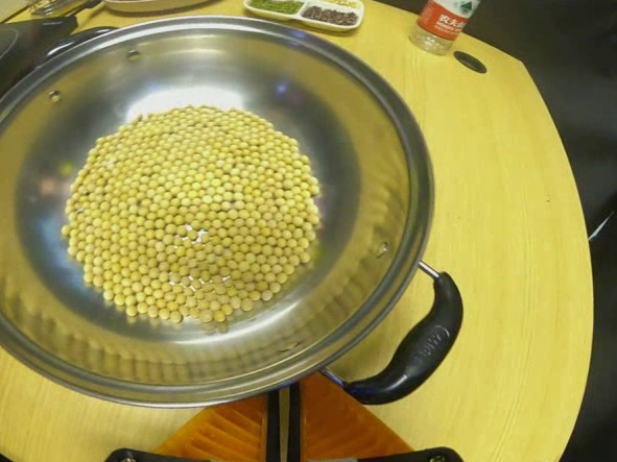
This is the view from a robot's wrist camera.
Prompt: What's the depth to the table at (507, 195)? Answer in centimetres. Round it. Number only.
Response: 27

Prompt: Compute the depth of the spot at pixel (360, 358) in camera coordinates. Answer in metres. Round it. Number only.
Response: 0.18

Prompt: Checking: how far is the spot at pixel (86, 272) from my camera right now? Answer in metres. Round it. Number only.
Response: 0.15

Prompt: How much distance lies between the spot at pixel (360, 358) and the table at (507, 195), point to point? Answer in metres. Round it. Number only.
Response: 0.21

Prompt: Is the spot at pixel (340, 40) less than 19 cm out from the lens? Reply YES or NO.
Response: NO

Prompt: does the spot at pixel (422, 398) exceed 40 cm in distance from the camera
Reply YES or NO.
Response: NO

